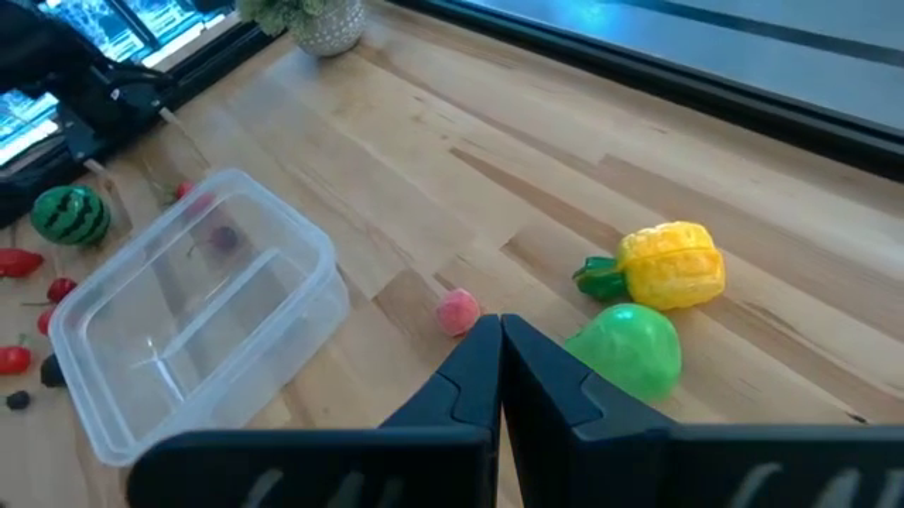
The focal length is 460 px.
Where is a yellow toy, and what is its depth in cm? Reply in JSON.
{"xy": [673, 265], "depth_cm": 23.8}
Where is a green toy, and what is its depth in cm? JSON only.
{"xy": [630, 350], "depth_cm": 21.7}
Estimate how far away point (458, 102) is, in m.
0.432
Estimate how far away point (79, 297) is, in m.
0.310
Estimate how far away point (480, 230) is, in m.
0.338
